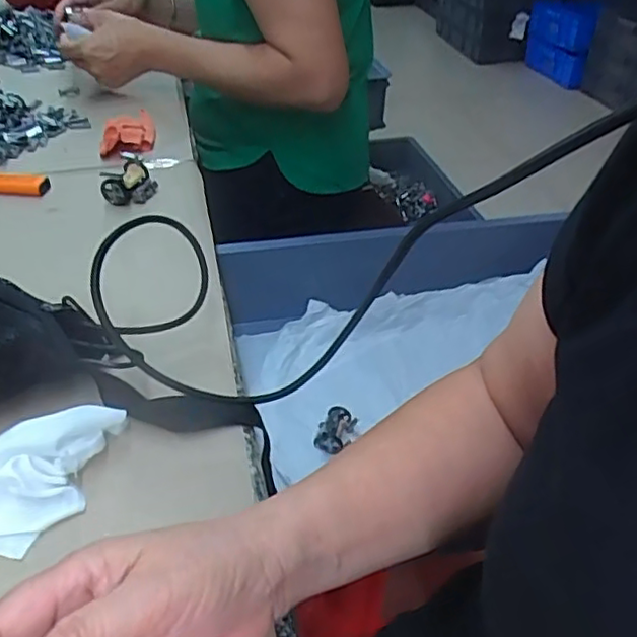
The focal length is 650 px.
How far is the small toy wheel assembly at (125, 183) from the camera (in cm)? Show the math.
Endpoints: (100, 184), (158, 184)
True span: about 5.7 cm
Apparent span = 158 - 100 = 58 px
Distance from the camera = focal length * true span / apparent span = 650 * 5.7 / 58 = 63.9 cm
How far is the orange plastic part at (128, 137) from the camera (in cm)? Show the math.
Endpoints: (100, 142), (156, 133)
True span: about 6.4 cm
Apparent span = sqrt((156 - 100)^2 + (142 - 133)^2) = 57 px
Distance from the camera = focal length * true span / apparent span = 650 * 6.4 / 57 = 73.0 cm
